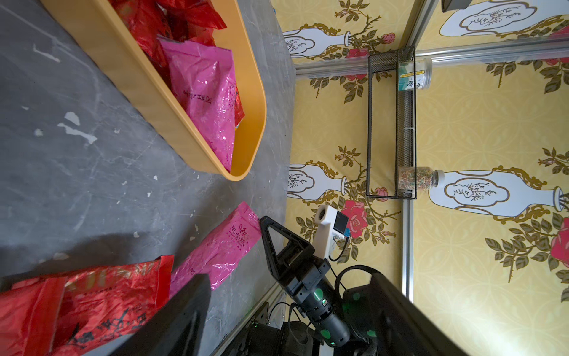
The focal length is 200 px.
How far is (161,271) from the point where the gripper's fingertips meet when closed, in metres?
0.151

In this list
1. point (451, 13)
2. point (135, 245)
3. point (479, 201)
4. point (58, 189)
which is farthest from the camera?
point (479, 201)

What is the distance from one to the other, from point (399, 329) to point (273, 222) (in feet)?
0.763

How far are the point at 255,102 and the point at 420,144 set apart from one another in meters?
0.620

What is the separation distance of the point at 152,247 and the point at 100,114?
0.430ft

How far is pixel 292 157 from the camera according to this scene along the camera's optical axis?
0.792m

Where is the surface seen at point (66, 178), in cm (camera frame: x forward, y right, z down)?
(14.6, -16.2, 0.4)

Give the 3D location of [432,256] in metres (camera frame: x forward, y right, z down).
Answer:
(0.630, 0.467, 0.249)

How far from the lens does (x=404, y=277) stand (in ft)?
2.031

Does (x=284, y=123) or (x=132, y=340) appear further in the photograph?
(x=284, y=123)

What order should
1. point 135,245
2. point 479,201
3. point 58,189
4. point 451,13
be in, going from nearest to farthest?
point 58,189 < point 135,245 < point 451,13 < point 479,201

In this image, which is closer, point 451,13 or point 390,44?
point 451,13

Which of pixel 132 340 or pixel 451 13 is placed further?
pixel 451 13

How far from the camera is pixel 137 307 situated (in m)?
0.161

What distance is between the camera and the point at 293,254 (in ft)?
0.958

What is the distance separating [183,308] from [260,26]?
20.62 inches

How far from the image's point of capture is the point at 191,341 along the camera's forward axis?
8.0 centimetres

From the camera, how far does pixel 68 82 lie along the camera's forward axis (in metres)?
0.145

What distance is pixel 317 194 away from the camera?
0.752 meters

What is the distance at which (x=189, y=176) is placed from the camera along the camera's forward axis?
26.0 centimetres

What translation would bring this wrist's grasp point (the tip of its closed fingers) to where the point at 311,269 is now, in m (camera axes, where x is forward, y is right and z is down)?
(0.168, 0.034, 0.069)

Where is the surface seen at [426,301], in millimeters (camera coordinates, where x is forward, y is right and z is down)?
(619, 440, 376)

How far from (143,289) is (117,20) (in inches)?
7.32

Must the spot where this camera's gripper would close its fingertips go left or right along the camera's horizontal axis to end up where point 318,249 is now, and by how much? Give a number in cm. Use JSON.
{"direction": "right", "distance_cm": 5.0}

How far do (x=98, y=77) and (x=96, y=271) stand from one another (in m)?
0.143

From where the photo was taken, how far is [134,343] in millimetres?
60

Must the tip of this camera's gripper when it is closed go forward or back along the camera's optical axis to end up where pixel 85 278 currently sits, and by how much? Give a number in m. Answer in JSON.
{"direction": "forward", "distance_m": 0.041}
